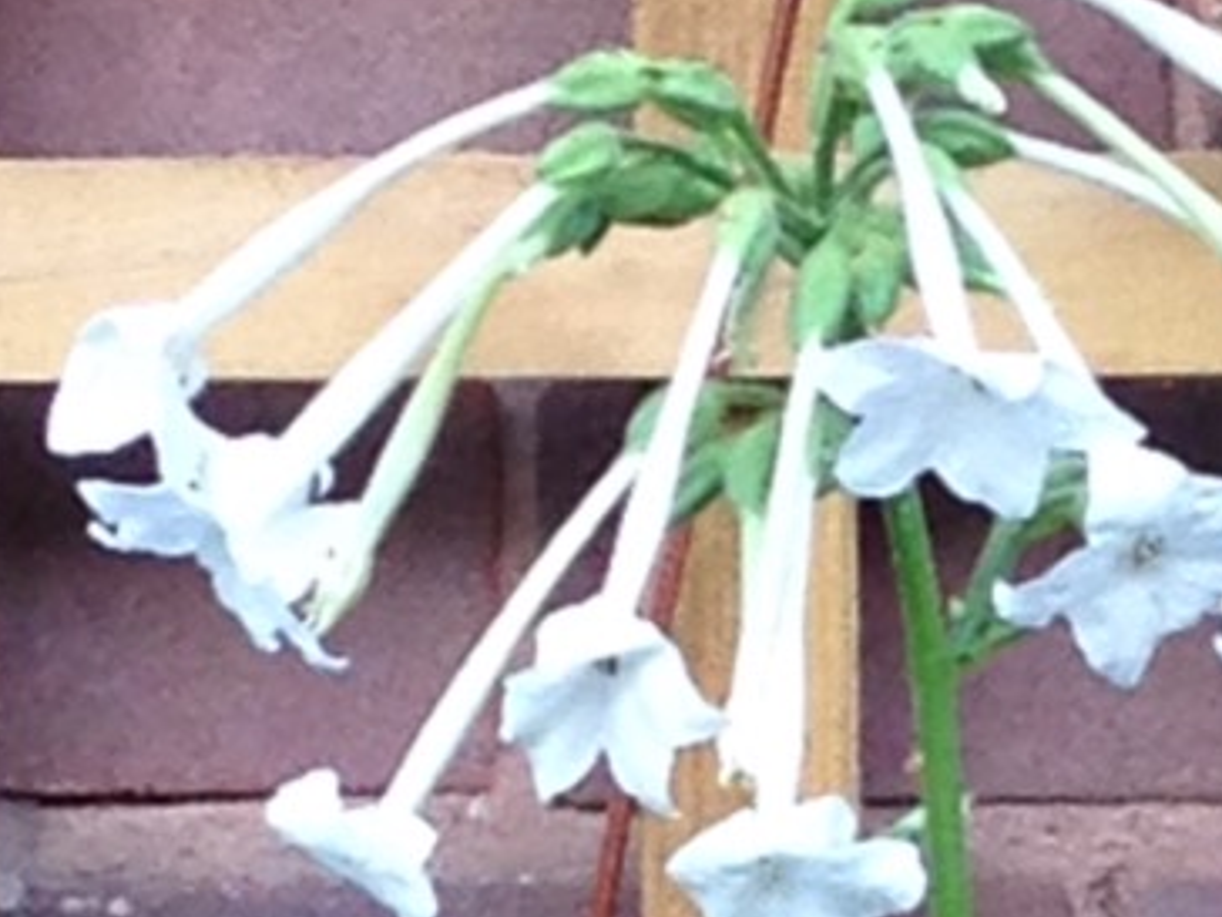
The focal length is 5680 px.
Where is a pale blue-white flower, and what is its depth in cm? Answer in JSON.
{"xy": [767, 717], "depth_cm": 81.2}
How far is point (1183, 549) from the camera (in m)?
0.786
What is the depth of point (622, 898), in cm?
123.3
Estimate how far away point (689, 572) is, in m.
1.196
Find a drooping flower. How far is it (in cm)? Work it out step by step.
Position in the image: (612, 629)
Edge pixels: (552, 797), (726, 240)
Span in pixels = √((726 − 552)² + (797 − 240)²) = 584 px
Real span ≈ 8.2 cm
Distance from the camera = focal length × real span ÷ span in pixels = 5680 × 8.2 ÷ 584 = 79.8 cm
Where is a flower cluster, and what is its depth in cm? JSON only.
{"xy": [830, 434], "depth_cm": 83.5}
